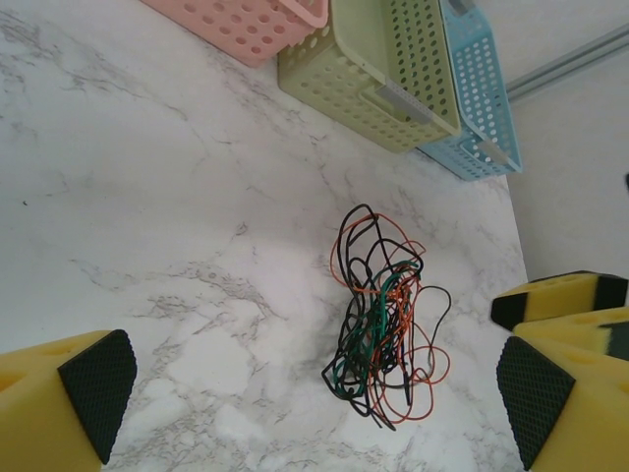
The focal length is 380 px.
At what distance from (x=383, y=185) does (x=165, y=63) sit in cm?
26.3

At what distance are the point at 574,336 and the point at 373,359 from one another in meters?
0.193

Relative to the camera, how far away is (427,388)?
40.8cm

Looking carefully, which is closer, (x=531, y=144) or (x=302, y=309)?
(x=302, y=309)

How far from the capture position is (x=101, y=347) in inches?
3.30

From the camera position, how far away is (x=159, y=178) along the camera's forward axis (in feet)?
0.838

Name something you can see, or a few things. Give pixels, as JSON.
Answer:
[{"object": "cables", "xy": [378, 324]}]

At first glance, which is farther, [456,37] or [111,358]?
[456,37]

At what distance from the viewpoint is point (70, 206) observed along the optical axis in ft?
0.701

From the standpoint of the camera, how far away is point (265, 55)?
0.323 metres

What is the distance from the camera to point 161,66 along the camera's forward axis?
278 millimetres

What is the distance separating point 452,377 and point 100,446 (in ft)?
1.439

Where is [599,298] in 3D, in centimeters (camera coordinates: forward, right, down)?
(22.3, 16.8, 3.7)

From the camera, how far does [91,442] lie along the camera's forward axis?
0.081 m

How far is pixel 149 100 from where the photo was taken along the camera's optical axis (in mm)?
264

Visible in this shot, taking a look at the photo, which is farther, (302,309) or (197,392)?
(302,309)

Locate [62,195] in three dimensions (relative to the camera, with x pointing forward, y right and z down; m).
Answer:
(0.213, -0.140, -0.022)

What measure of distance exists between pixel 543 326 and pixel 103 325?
0.731 ft
